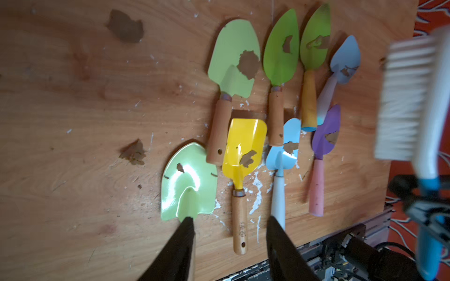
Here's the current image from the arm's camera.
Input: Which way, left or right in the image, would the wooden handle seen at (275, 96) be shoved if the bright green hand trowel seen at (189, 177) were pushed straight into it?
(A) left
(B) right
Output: B
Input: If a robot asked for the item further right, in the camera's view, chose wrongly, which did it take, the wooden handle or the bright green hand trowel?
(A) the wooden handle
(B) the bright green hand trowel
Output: B
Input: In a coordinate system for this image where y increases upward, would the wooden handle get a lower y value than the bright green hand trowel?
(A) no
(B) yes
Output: A
